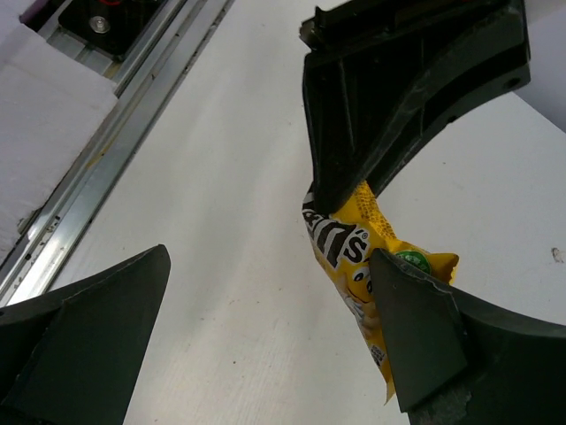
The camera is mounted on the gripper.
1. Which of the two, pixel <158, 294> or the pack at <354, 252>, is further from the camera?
the pack at <354, 252>
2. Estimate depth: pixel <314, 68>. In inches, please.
~7.1 in
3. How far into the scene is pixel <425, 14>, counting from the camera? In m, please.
~0.152 m
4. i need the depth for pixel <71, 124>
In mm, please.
~337 mm
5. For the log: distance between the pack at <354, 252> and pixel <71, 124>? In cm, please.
~31.6 cm
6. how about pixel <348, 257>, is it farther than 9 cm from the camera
yes
